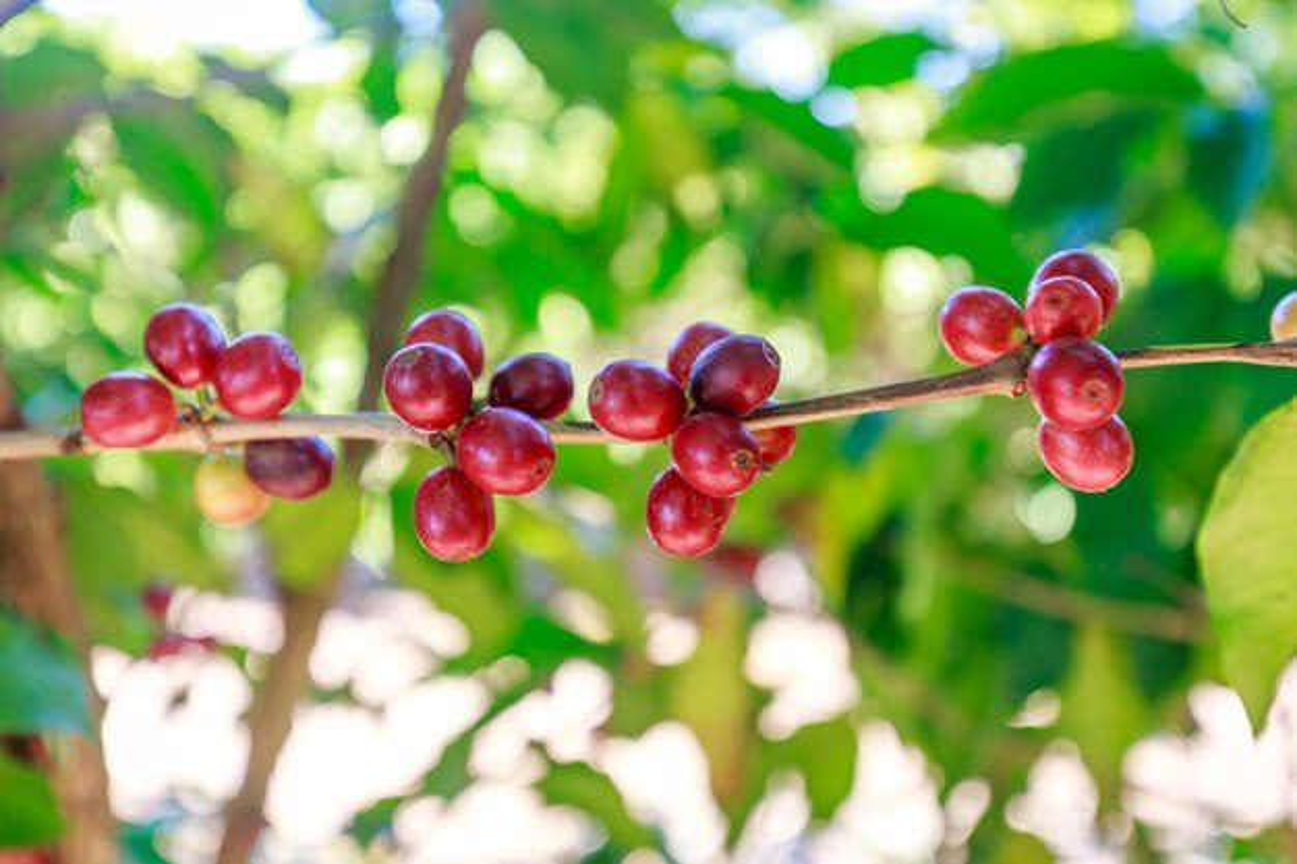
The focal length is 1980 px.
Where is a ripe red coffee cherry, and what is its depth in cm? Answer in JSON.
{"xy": [637, 400], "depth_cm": 28.7}
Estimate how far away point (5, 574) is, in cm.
44.8
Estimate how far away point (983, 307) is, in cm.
28.9
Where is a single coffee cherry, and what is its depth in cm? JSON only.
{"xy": [452, 514], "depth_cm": 30.1}
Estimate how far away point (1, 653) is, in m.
0.406
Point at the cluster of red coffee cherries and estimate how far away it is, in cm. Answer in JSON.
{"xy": [216, 386], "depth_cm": 30.8}
